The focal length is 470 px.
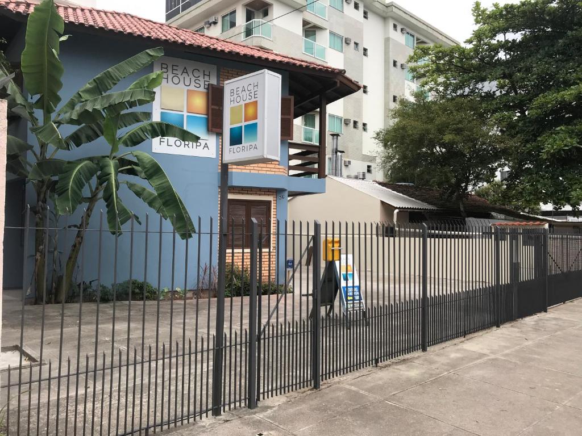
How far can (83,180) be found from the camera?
9.48 m

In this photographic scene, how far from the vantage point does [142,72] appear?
12742 millimetres

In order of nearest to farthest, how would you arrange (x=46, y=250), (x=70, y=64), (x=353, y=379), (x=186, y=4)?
1. (x=46, y=250)
2. (x=353, y=379)
3. (x=70, y=64)
4. (x=186, y=4)

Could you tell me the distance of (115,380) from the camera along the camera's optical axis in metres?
5.99

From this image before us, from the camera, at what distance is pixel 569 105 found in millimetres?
20766

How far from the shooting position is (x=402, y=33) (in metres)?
42.9

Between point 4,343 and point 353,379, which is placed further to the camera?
point 4,343

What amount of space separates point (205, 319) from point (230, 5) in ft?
90.2

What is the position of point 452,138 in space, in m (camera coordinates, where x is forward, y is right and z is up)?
(21.80, 7.53, 3.72)

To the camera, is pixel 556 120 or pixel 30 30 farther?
pixel 556 120

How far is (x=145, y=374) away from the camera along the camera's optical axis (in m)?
6.18

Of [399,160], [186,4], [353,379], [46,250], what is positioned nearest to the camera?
[46,250]

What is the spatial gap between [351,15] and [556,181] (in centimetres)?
2321

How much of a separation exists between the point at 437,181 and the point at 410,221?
3035mm

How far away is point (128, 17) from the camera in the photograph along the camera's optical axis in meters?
14.5

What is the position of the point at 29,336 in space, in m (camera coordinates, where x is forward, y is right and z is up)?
(7.80, -4.35, -1.98)

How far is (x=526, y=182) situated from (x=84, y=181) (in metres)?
19.2

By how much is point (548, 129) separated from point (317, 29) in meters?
19.2

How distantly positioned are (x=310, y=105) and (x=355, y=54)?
70.1ft

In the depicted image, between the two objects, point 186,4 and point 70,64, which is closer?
point 70,64

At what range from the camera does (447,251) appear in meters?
8.33

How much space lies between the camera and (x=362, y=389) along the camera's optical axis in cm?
573

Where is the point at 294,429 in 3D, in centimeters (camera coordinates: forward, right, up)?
(453, 4, -205)
